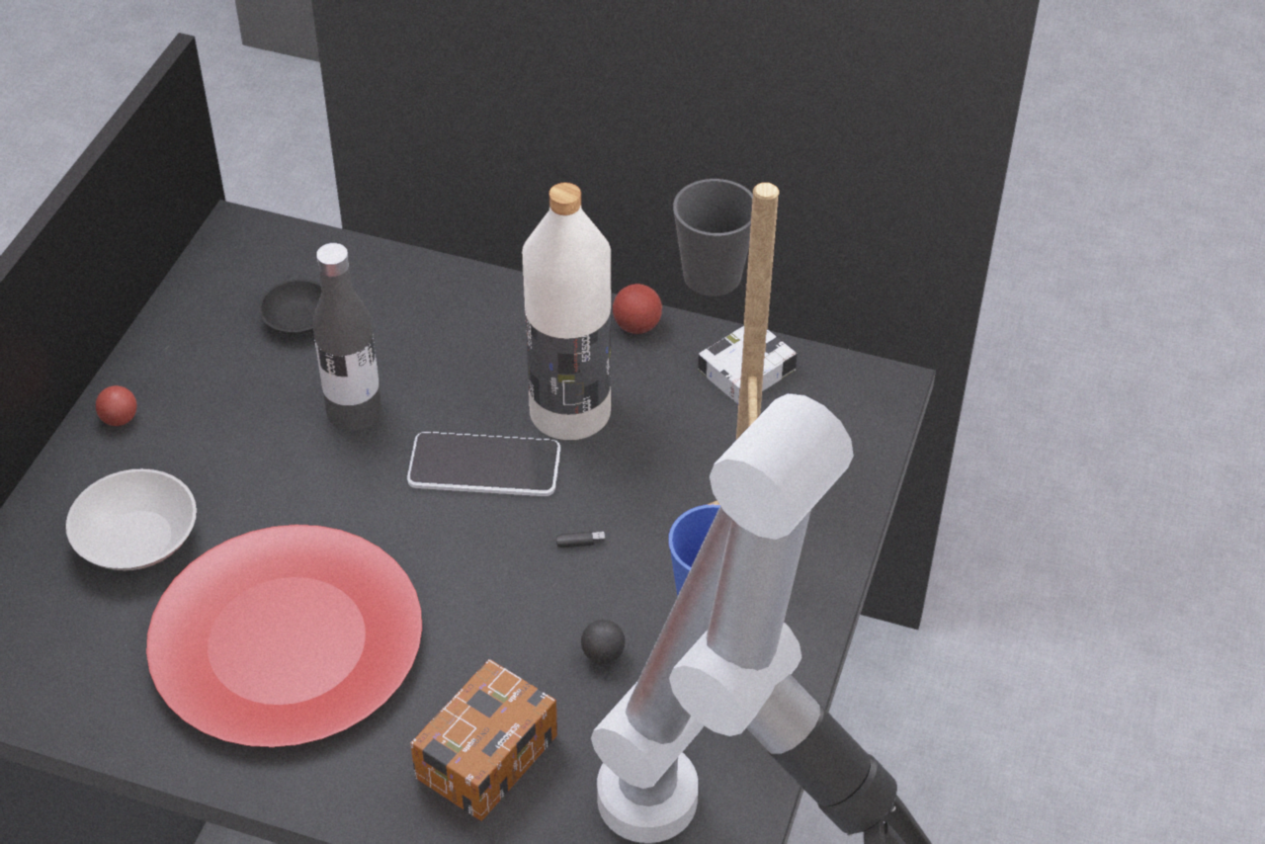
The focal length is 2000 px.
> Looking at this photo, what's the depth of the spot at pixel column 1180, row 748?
Its depth is about 2.95 m.
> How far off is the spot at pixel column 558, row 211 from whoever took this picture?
Close to 1.94 m.
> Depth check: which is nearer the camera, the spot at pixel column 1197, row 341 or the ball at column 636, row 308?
Closer: the ball at column 636, row 308
